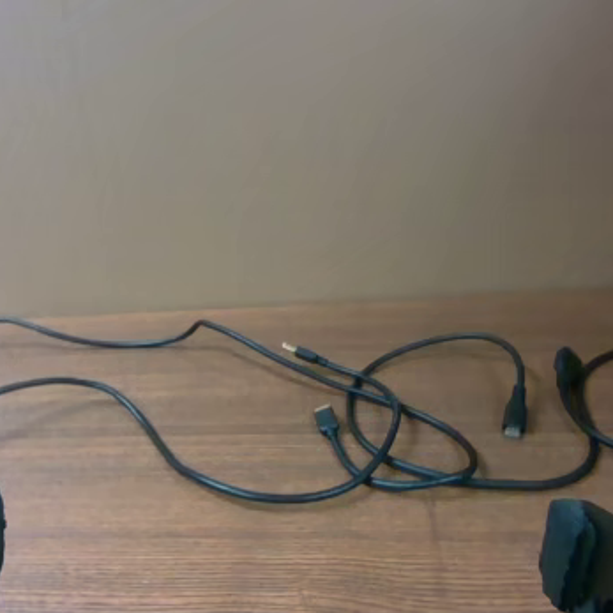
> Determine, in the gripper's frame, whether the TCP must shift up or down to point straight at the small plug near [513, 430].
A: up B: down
B
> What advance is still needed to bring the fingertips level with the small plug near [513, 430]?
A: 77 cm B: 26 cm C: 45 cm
B
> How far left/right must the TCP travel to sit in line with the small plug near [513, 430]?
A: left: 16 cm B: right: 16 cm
B
